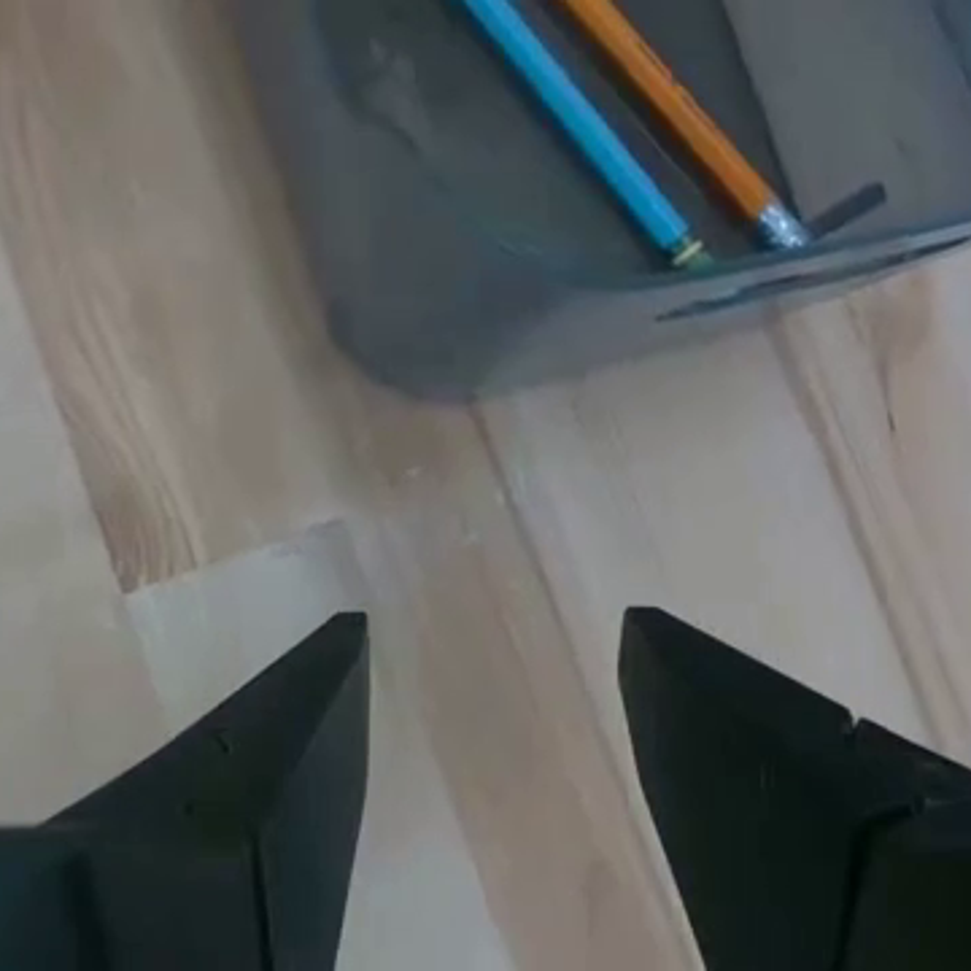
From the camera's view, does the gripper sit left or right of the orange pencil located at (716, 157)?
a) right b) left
b
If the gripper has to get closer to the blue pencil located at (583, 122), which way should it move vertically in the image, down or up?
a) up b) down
a
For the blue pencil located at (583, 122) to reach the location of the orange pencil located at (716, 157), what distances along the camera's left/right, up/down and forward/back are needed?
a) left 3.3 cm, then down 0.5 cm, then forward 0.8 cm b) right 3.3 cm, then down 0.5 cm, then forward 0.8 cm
b
